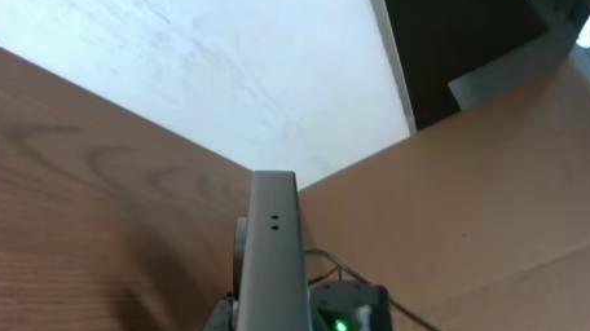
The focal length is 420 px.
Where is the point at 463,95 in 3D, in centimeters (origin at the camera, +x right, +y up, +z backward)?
(44.2, 18.5, -112.4)

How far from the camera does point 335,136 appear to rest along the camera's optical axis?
98.1 centimetres

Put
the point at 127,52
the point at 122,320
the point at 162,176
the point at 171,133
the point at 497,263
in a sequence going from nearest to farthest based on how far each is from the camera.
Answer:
the point at 122,320 → the point at 127,52 → the point at 162,176 → the point at 171,133 → the point at 497,263

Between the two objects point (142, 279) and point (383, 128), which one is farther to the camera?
point (383, 128)

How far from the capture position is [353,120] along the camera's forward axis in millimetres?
945

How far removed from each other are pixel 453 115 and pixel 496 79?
0.449ft

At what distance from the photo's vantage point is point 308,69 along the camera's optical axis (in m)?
0.678

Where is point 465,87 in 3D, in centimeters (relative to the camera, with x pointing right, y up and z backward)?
(44.7, 20.6, -112.9)

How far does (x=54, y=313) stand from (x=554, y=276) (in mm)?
996

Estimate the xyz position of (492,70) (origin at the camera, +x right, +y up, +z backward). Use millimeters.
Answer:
(513, 248, -1118)

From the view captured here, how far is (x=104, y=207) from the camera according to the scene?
44.3 cm

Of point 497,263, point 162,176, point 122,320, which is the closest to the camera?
point 122,320

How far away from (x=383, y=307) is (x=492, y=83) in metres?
0.941

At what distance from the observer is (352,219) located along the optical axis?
115.6 cm

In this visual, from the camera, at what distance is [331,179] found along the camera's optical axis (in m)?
1.214

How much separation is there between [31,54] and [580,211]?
1083 mm

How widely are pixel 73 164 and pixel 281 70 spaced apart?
0.338 m

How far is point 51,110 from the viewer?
433 mm

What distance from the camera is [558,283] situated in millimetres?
940

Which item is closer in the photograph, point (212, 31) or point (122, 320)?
point (122, 320)

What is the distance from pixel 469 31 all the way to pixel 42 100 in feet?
2.664

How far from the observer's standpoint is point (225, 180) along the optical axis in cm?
79.9

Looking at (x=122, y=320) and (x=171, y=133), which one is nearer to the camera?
(x=122, y=320)
